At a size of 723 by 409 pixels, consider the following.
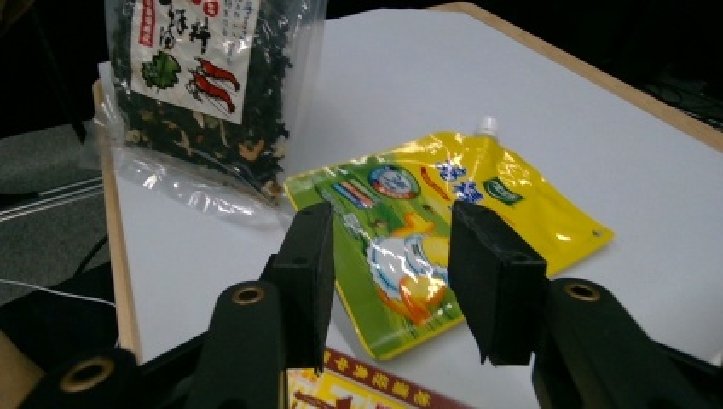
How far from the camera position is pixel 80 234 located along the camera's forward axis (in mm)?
1123

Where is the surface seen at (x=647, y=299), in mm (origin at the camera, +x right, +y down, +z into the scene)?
(190, 62, 243)

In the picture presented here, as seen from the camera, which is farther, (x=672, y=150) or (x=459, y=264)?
(x=672, y=150)

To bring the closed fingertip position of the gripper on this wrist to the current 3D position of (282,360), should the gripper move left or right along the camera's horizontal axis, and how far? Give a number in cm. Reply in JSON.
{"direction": "left", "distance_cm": 2.1}

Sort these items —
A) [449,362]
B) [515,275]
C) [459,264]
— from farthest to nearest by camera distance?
[449,362], [459,264], [515,275]

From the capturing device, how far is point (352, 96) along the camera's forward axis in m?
0.40

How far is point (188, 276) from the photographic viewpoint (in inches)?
9.80

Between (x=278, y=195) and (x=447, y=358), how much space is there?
169 millimetres

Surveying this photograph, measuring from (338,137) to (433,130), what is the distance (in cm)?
9.4

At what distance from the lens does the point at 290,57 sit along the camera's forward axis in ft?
0.84

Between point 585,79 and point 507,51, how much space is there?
3.97 inches

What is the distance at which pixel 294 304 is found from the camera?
7.2 cm

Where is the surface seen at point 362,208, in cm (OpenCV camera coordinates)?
(0.2, 0.2, 26.1)

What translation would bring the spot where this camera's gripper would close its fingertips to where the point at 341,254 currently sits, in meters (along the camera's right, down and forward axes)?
(-0.021, 0.023, 0.123)

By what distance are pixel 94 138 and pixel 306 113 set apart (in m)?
0.20

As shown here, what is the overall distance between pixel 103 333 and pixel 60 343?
3.1 cm

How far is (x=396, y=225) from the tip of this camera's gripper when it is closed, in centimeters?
14.0

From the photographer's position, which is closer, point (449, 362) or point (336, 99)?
point (449, 362)

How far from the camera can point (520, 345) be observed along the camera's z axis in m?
0.07

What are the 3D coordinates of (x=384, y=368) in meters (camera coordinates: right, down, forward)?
(0.014, 0.093, 0.211)

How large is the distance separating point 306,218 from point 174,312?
18.5 cm

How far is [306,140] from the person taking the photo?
1.142 ft

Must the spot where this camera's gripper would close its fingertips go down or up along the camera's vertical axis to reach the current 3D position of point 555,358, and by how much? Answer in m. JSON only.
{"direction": "down", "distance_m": 0.020}

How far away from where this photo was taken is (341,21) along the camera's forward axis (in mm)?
527

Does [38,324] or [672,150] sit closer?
[38,324]

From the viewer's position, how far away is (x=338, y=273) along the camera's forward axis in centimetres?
22.8

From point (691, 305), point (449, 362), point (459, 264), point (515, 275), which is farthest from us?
point (691, 305)
